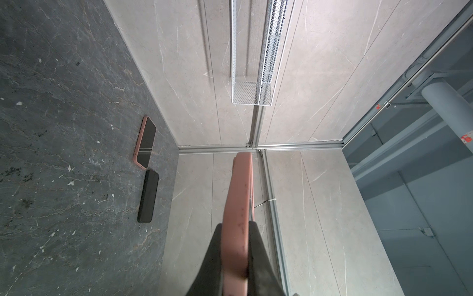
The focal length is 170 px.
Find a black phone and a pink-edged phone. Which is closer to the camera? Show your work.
Black phone: at (151, 177), depth ≈ 55.0 cm
Pink-edged phone: at (142, 155), depth ≈ 49.6 cm
Comparison: 49.6 < 55.0
Closer to the camera: pink-edged phone
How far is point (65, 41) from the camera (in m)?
0.28
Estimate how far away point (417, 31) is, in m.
0.49
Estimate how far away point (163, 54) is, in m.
0.51
